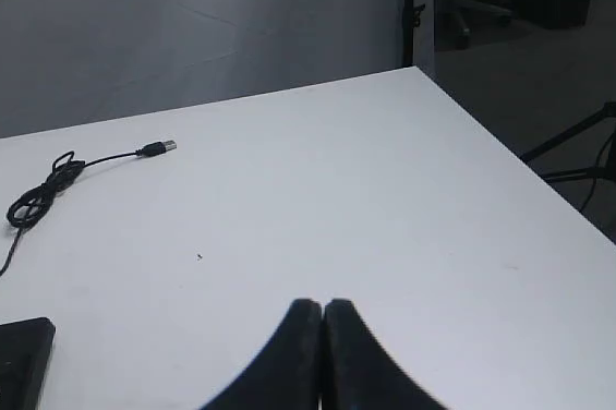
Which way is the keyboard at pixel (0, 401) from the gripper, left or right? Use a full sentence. To center on the keyboard at pixel (0, 401), the arm must translate left.
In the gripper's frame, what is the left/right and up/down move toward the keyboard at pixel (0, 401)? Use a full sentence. To center the keyboard at pixel (0, 401) on the tool axis, the gripper moves 17.5 centimetres to the left and 12.8 centimetres down.
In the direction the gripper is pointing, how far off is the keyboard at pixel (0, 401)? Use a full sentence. The forward distance from the fingertips along the gripper's axis to the keyboard at pixel (0, 401) is 14.7 centimetres.
